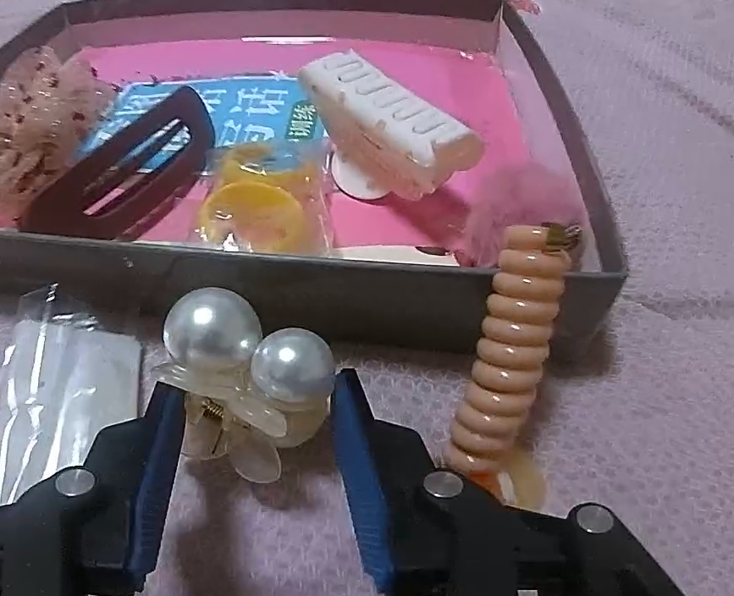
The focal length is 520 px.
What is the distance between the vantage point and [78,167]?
161 millimetres

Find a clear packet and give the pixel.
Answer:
[64, 403]

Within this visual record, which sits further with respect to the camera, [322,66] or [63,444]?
[322,66]

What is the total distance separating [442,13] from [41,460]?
30.7 centimetres

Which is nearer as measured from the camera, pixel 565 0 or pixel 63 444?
pixel 63 444

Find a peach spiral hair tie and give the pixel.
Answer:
(513,352)

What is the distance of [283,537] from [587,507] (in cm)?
7.8

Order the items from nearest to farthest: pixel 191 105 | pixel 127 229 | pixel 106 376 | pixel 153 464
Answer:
1. pixel 153 464
2. pixel 106 376
3. pixel 127 229
4. pixel 191 105

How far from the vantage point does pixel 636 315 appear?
0.167 meters

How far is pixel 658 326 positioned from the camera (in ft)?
0.540

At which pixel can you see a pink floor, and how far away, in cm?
(171,230), 18.5 cm

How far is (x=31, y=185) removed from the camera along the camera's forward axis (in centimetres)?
17.5

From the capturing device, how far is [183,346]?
0.117 meters

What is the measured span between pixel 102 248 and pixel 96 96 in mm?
93

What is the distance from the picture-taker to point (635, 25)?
337 mm

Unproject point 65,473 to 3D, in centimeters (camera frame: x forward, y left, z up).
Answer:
(7.3, 4.9, -3.1)

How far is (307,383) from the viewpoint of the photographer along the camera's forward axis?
11.5 cm

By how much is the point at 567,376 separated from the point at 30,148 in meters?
0.221

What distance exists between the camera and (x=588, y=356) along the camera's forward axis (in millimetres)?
158

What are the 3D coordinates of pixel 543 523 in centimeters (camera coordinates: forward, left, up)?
(7.8, -3.1, -3.8)
